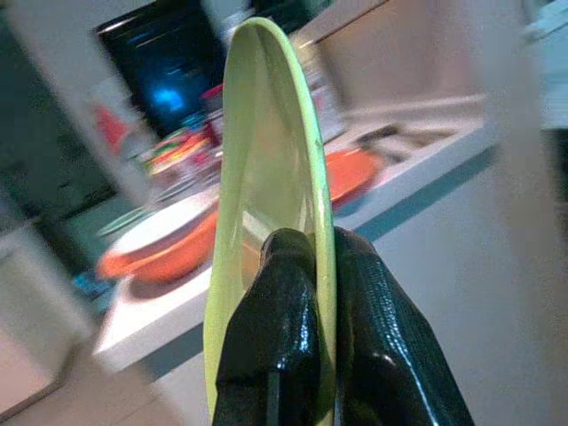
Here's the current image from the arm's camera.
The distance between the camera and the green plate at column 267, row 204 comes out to 7 inches.
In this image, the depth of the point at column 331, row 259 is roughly 3 inches.
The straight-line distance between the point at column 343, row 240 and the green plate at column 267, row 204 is 4 inches.
